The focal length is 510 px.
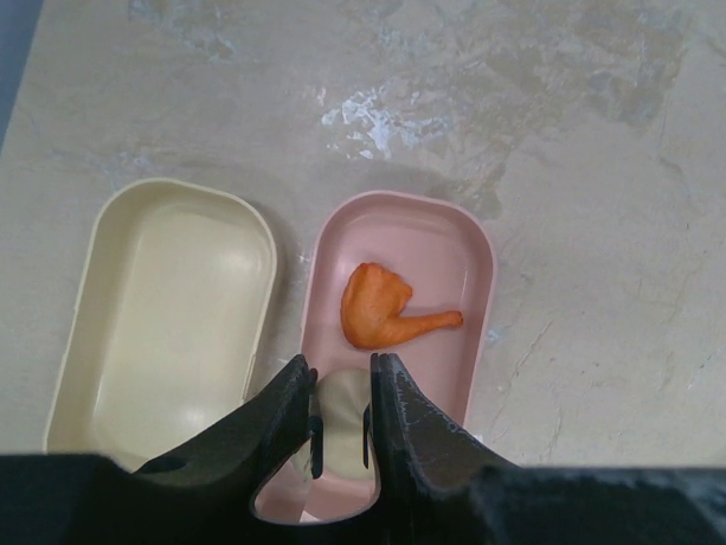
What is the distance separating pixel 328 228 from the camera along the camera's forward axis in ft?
0.940

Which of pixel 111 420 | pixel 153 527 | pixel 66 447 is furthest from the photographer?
pixel 111 420

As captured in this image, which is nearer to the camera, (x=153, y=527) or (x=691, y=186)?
(x=153, y=527)

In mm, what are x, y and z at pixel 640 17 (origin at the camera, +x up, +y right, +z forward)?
(162, 176, 317)

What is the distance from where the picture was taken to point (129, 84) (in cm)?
31.9

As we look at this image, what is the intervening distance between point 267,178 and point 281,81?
0.201 ft

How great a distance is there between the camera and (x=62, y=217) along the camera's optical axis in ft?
1.052

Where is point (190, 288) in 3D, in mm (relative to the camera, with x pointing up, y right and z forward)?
(-10, -108, 321)

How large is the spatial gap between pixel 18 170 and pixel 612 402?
1.325 ft

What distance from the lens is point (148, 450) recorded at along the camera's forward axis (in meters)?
0.324

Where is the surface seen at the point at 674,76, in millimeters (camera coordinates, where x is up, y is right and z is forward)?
(125, 199, 318)

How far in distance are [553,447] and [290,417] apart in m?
0.273

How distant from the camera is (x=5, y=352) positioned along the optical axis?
0.323 m

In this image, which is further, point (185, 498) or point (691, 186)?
point (691, 186)

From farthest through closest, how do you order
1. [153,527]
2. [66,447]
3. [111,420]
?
[111,420], [66,447], [153,527]

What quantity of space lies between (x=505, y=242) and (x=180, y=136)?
0.214m

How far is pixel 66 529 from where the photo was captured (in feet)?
0.112

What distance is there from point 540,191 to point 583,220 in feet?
0.109

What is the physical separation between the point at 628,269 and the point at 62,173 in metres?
0.362

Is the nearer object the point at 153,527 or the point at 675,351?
the point at 153,527

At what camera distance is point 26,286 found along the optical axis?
1.055ft

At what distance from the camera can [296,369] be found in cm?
12.9

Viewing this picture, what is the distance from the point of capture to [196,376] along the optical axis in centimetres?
32.3
